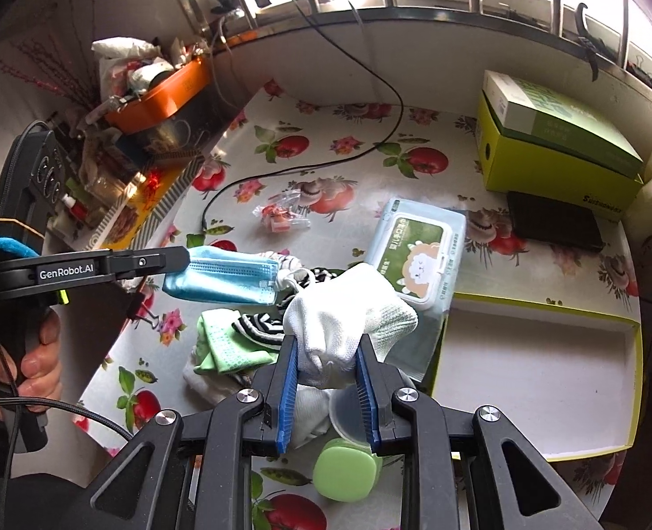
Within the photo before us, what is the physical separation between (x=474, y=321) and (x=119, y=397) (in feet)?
1.65

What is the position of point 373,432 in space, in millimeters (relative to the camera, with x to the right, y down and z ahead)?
(14, 48, 68)

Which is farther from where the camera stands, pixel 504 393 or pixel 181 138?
pixel 181 138

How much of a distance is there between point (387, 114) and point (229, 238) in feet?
1.23

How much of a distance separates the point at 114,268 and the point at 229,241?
0.27 metres

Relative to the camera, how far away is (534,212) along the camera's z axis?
0.945ft

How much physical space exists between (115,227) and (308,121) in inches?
20.72

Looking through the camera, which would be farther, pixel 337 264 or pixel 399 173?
pixel 399 173

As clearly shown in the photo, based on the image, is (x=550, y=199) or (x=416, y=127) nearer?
(x=550, y=199)

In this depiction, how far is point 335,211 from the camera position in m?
0.37

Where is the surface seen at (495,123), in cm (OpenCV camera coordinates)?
(22.1, -18.7, 27.2)

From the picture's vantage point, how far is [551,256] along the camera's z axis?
0.858ft

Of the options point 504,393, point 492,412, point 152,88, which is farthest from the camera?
point 152,88

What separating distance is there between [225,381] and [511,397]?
29.6 cm

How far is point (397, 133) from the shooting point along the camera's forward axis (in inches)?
17.12

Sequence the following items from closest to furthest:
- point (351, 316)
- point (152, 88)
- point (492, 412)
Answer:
point (492, 412), point (351, 316), point (152, 88)

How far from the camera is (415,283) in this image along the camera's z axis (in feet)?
0.73

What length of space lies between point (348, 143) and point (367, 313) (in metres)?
0.40

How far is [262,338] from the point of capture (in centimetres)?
25.2

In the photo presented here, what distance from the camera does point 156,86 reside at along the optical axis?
0.38 meters

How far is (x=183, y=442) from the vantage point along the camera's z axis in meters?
0.06

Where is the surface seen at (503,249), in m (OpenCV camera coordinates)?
(0.219, -0.021, 0.285)

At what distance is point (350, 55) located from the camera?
0.40 metres
